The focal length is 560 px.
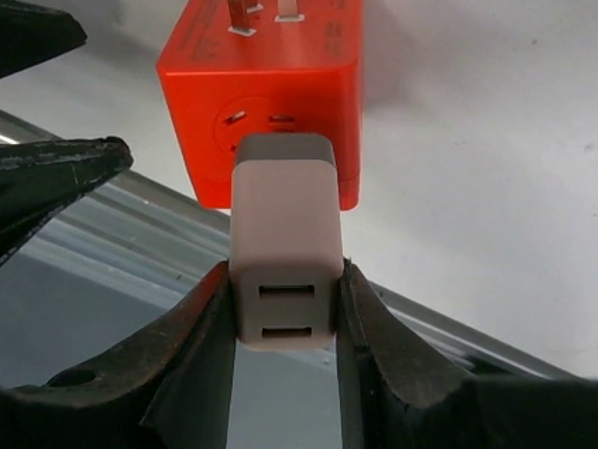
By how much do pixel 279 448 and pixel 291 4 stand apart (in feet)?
1.48

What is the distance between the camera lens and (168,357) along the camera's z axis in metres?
0.09

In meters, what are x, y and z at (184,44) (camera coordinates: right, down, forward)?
(-0.035, -0.054, 0.166)

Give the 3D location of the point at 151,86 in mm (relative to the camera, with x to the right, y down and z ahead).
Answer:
(-63, -59, 235)

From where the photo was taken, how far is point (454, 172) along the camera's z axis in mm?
253

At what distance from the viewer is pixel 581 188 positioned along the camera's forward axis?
25.2 cm

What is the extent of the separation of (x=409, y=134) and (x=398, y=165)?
0.02 m

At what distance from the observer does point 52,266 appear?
338 mm

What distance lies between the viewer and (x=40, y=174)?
152mm

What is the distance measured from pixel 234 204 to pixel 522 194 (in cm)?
17.4

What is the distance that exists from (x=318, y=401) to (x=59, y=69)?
31.6 centimetres

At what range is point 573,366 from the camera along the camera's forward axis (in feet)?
1.22

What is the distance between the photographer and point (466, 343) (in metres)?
0.36

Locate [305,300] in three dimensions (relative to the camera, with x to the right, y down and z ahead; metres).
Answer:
(0.002, 0.018, 0.132)

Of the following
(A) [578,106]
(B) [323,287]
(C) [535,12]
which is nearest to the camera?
(B) [323,287]

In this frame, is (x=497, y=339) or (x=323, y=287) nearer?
(x=323, y=287)

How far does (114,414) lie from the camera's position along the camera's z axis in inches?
2.12

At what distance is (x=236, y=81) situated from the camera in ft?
0.51

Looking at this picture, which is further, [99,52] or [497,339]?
[497,339]

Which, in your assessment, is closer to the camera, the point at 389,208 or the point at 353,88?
the point at 353,88

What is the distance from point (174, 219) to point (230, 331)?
18.9cm

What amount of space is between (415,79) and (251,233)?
0.401ft

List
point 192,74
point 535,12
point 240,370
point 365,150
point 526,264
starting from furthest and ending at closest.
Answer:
point 240,370
point 526,264
point 365,150
point 535,12
point 192,74
